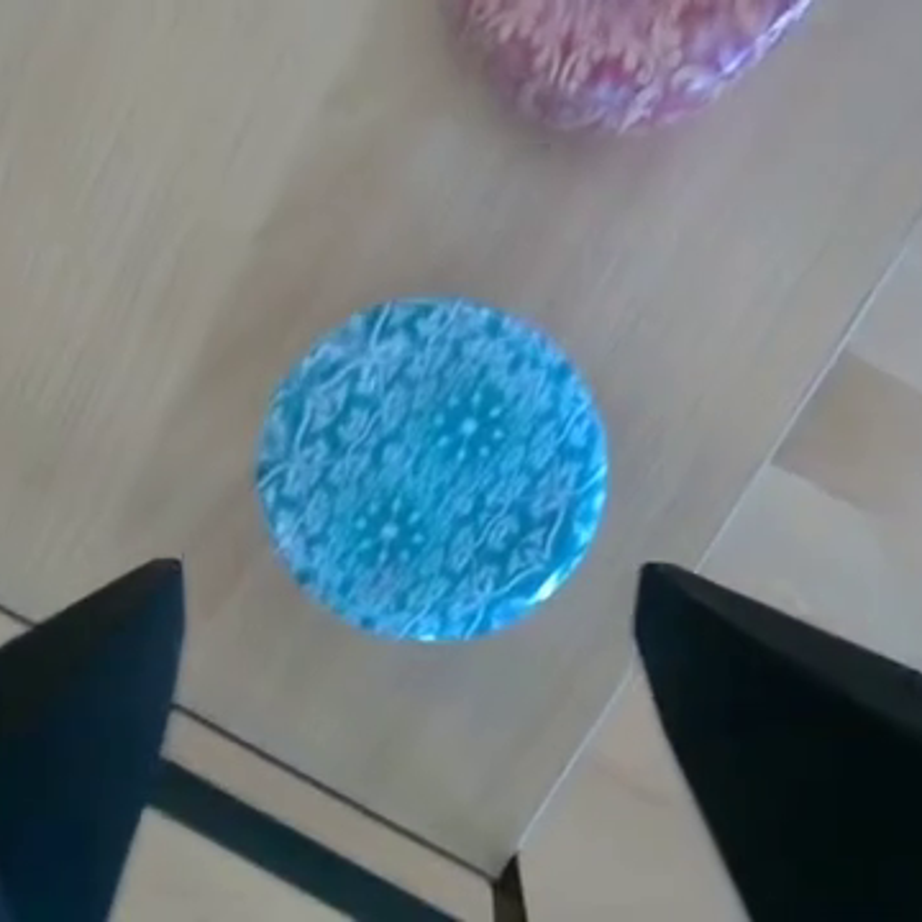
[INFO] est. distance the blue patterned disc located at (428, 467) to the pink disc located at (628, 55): 7 centimetres
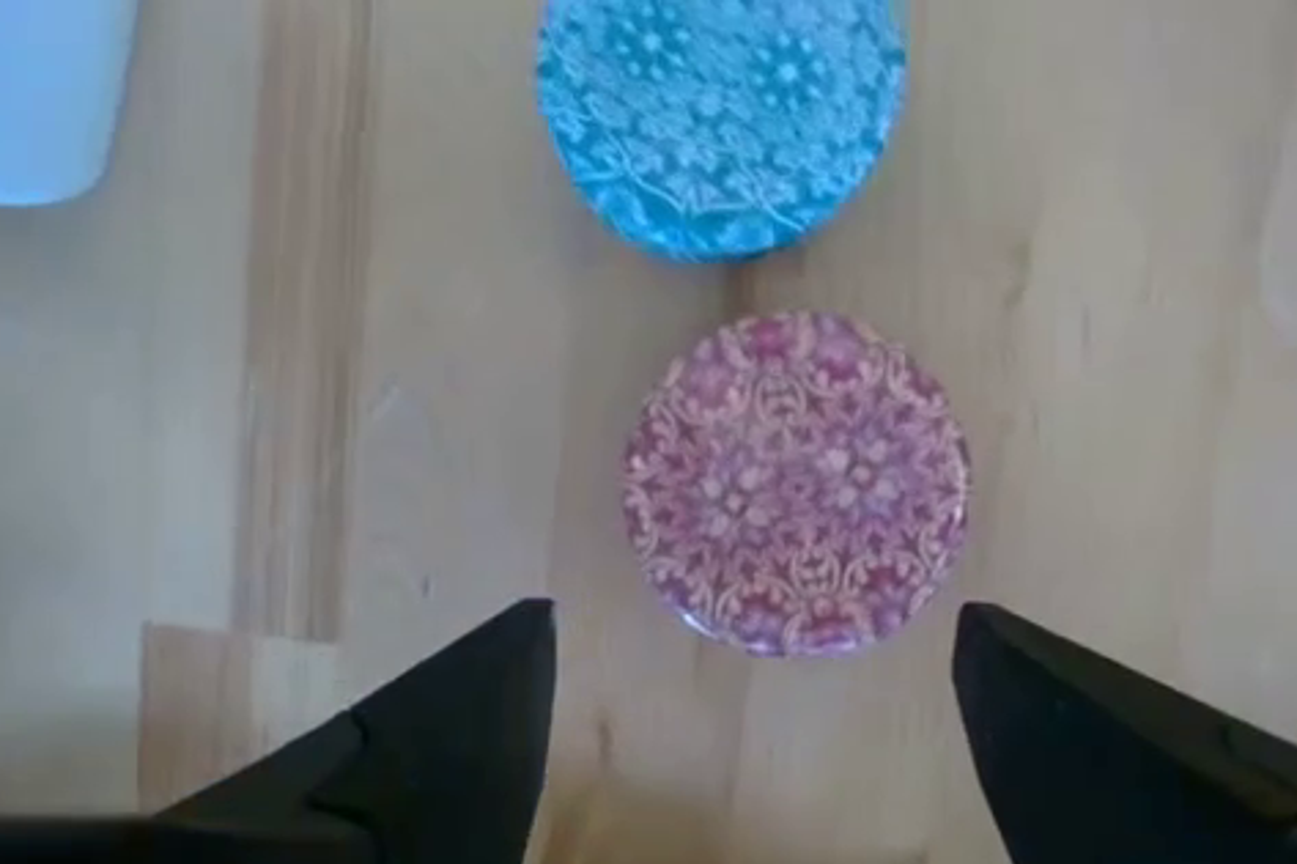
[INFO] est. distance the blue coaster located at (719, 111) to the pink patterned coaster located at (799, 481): 6 centimetres
